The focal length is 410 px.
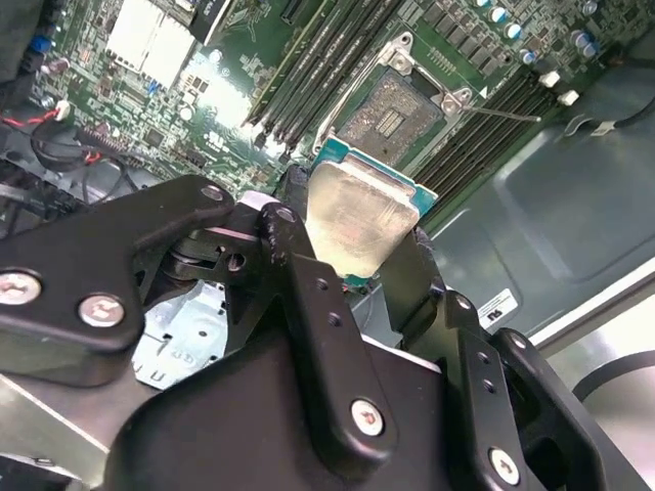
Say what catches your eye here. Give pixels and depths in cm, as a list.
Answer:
- cpu [358,220]: 14.7 cm

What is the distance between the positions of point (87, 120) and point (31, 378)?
0.963 ft

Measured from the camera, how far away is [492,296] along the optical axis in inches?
9.92

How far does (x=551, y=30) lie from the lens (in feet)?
0.83

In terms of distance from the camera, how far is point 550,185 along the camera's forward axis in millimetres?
264

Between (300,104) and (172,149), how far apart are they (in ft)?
0.34

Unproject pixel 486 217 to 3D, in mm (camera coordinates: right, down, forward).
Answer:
(118, -19, 297)

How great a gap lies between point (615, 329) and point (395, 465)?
0.36 m

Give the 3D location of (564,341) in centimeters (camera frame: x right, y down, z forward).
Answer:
(11.9, 4.9, 20.1)

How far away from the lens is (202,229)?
0.10 m

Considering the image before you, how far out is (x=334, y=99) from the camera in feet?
0.92

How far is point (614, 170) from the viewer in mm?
228

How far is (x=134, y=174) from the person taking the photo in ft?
1.08

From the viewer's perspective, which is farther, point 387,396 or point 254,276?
point 254,276

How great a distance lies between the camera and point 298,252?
0.10 m

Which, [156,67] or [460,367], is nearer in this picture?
[460,367]

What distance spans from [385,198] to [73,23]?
0.25m

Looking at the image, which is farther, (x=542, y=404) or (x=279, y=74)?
(x=279, y=74)
